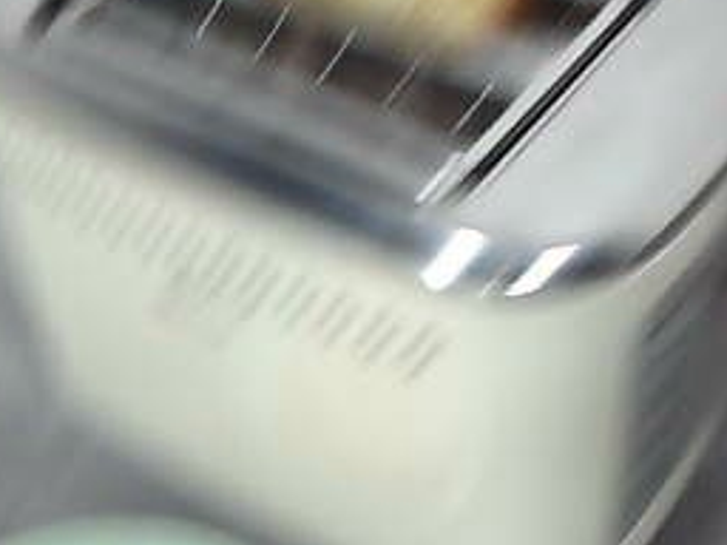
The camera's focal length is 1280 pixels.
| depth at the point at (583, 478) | 364 mm |
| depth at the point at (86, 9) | 392 mm |
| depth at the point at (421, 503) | 383 mm |
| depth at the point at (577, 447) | 353 mm |
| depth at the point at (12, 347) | 548 mm |
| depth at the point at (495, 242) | 313 mm |
